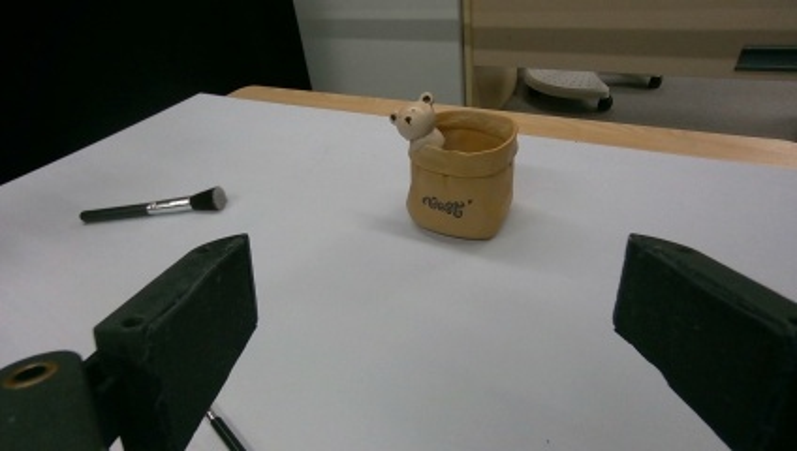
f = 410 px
Query: Compared to 200 mm, is the pot at (461, 177) wider? Reply YES or NO.
Result: NO.
Query: What's the distance to the pot at (461, 177) from the camera position, in mm? Reply in plain English.
Result: I'd say 277 mm.
